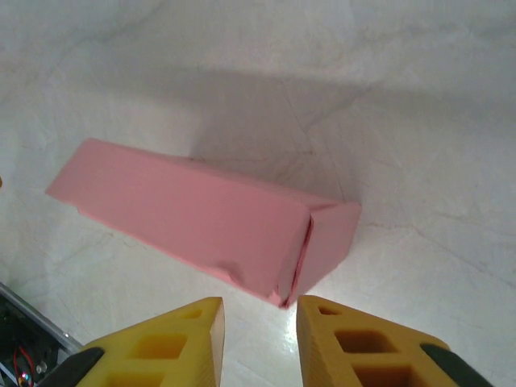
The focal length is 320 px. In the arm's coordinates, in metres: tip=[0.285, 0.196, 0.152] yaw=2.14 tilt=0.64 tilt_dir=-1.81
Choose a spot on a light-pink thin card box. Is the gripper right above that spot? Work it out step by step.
Light-pink thin card box: pixel (269, 238)
Where the gripper would land: (299, 283)
Error right in the picture ≈ -0.010 m
Error up in the picture ≈ 0.018 m
Picture right, in the arm's axes = (cos(yaw), sin(yaw)) = (cos(2.14), sin(2.14)) = (-0.539, 0.842)
Picture up, in the arm's axes = (-sin(yaw), cos(yaw)) = (-0.842, -0.539)
Move = error right × picture right + error up × picture up = -0.010 × (-0.539, 0.842) + 0.018 × (-0.842, -0.539) = (-0.010, -0.018) m
Target = tip + move = (0.285, 0.196) + (-0.010, -0.018) = (0.275, 0.178) m
Length of the move = √((-0.010)² + (-0.018)²) = 0.021 m
Lined up (within 0.02 m)? 0.021 ≥ 0.02, so no
